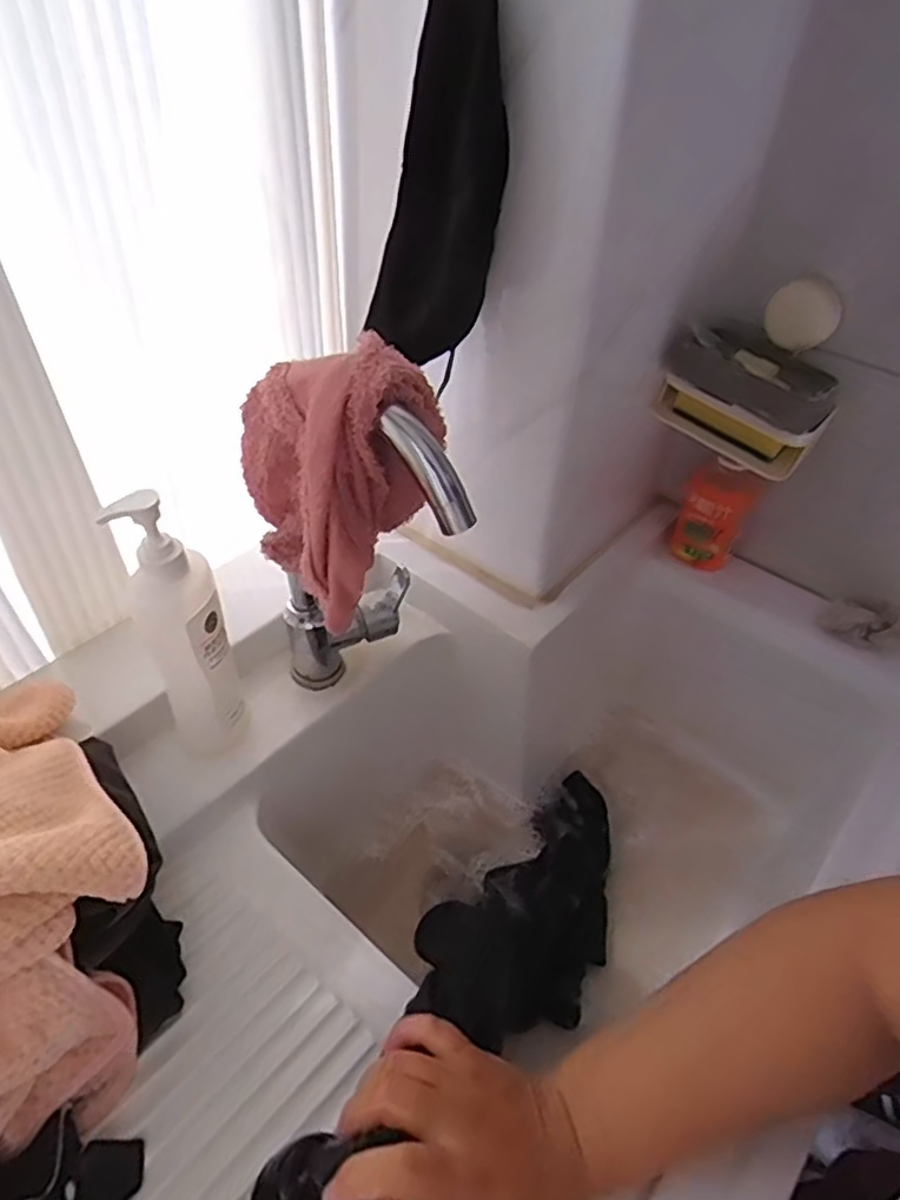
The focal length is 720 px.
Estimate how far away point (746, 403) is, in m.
0.571
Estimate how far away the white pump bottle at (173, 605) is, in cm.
52.5
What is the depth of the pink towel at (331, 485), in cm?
44.5
